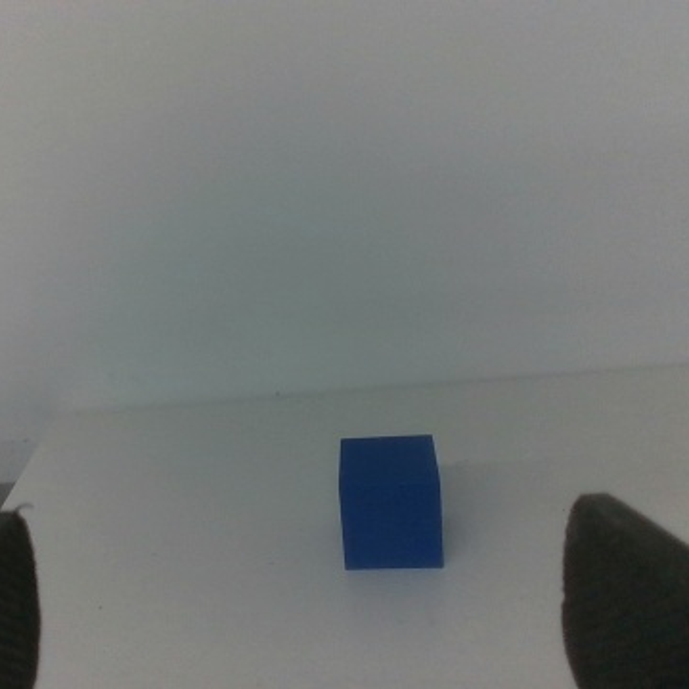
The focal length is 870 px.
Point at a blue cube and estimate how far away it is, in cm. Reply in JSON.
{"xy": [389, 466], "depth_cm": 44.4}
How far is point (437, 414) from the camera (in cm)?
60.4
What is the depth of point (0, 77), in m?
0.569
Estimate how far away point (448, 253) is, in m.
0.603
